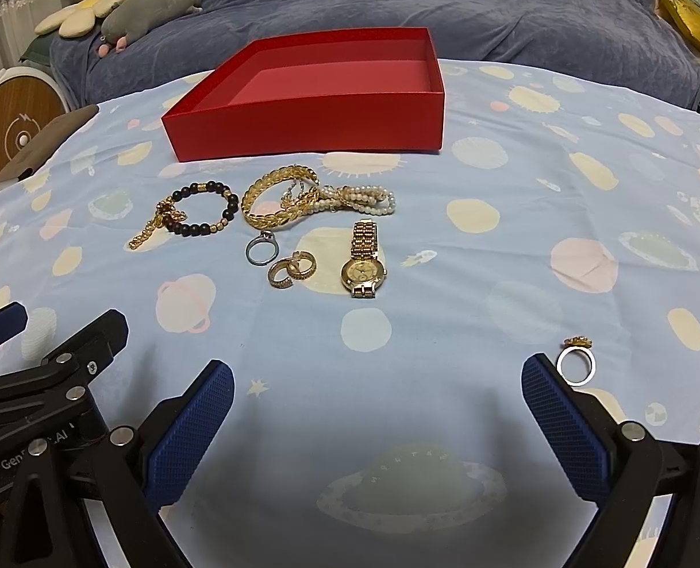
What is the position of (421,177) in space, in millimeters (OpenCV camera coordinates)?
(51, -76, 242)

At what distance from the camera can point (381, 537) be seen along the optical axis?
0.114 meters

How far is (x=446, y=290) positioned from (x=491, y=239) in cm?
4.9

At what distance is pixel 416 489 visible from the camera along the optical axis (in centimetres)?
12.5

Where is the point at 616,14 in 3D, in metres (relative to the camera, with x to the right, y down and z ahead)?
(0.876, -0.883, 0.651)

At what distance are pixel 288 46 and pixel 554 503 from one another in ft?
1.745

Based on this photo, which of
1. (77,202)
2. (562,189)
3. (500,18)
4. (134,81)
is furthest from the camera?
(134,81)

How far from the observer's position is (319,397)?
15.4 cm

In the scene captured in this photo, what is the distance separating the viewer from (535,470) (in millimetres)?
121

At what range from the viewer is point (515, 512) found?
11.1cm

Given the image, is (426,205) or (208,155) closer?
(426,205)

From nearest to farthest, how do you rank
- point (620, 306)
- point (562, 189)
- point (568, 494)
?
1. point (568, 494)
2. point (620, 306)
3. point (562, 189)

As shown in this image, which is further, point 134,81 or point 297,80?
point 134,81

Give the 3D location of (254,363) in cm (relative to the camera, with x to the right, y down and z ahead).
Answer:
(-4.7, 3.9, 16.6)

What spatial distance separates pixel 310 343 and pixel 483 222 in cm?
12.9

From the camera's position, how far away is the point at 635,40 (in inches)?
22.96

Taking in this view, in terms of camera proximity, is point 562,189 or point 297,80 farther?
point 297,80

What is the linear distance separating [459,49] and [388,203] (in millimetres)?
734

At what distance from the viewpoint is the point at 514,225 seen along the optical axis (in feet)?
0.675

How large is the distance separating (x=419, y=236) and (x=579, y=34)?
3.008 feet

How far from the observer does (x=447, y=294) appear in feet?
0.591

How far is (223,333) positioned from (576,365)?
181 mm

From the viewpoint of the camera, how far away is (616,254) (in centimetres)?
18.2
